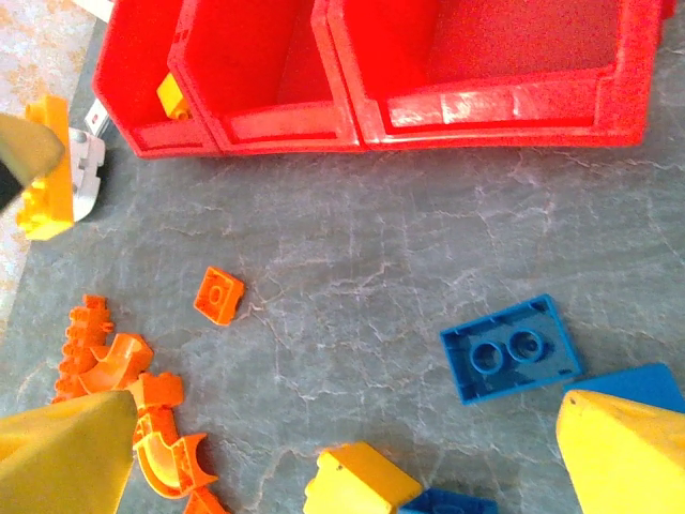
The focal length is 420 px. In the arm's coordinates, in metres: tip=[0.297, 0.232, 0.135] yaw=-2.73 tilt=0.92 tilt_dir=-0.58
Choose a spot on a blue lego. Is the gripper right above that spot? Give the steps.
Blue lego: pixel (508, 349)
Where the gripper would land: (488, 393)
Gap right in the picture ~ 0.010 m
Gap up in the picture ~ 0.018 m
Picture right, in the arm's axes = (cos(yaw), sin(yaw)) = (cos(-2.73), sin(-2.73)) = (-0.916, -0.400)
Picture up, in the arm's axes = (-sin(yaw), cos(yaw)) = (0.400, -0.916)
Move = gap right * picture right + gap up * picture up = 0.010 * (-0.916, -0.400) + 0.018 * (0.400, -0.916) = (-0.002, -0.020) m
New position = tip + move = (0.297, 0.232) + (-0.002, -0.020) = (0.295, 0.212) m
Distance to move = sqrt((-0.002)**2 + (-0.020)**2) = 0.02010 m
Lined up (within 0.02 m)? 0.02010 >= 0.02, so no
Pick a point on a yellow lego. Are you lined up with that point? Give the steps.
Yellow lego: pixel (362, 481)
Where the gripper would land: (488, 393)
Gap right in the picture ~ -0.055 m
Gap up in the picture ~ -0.037 m
Picture right, in the arm's axes = (cos(yaw), sin(yaw)) = (cos(-2.73), sin(-2.73)) = (-0.916, -0.400)
Picture up, in the arm's axes = (-sin(yaw), cos(yaw)) = (0.400, -0.916)
Move = gap right * picture right + gap up * picture up = -0.055 * (-0.916, -0.400) + (-0.037) * (0.400, -0.916) = (0.036, 0.056) m
New position = tip + move = (0.297, 0.232) + (0.036, 0.056) = (0.333, 0.288) m
Distance to move = sqrt(0.036**2 + 0.056**2) = 0.067 m
Lined up (within 0.02 m)? 0.067 >= 0.02, so no
